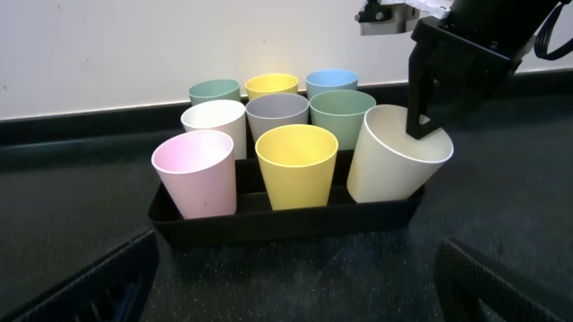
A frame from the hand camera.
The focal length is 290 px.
In standard image coordinates, where y grows downward, which of the white cup seen at (x=397, y=160) or the green cup seen at (x=338, y=106) has the larger y value? Return JSON. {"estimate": "the white cup"}
If a spotlight sweeping sideways lit the white cup seen at (x=397, y=160) first and then the yellow cup seen at (x=297, y=147), which way was it moving, right or left? Return JSON. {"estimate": "left"}
